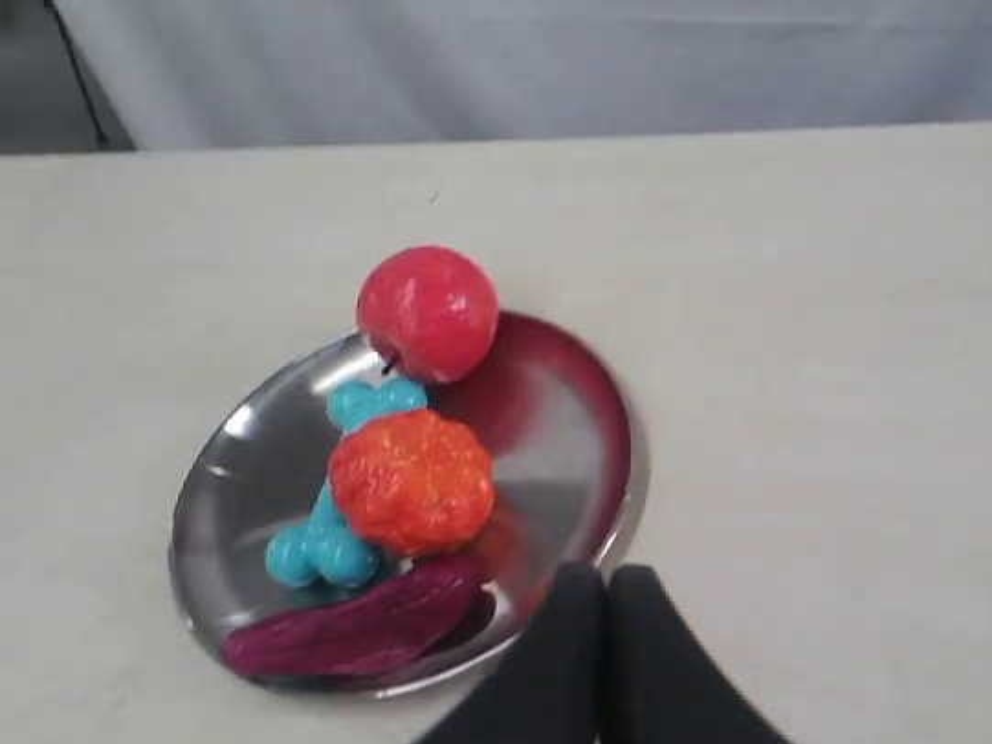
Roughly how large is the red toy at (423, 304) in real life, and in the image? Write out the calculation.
Physical size ≈ 7.6 cm
Opposite edges: (382, 262), (479, 360)
Size in pixels = √((479 − 382)² + (360 − 262)²) = 138 px
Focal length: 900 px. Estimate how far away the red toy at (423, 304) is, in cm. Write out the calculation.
Distance = focal length × physical size / size in pixels = 900 × 7.6 / 138 = 49.6 cm
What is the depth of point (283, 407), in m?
0.55
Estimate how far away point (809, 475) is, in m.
0.46
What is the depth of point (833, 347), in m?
0.51
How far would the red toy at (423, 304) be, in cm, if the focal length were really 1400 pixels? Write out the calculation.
Distance = focal length × physical size / size in pixels = 1400 × 7.6 / 138 = 77.1 cm
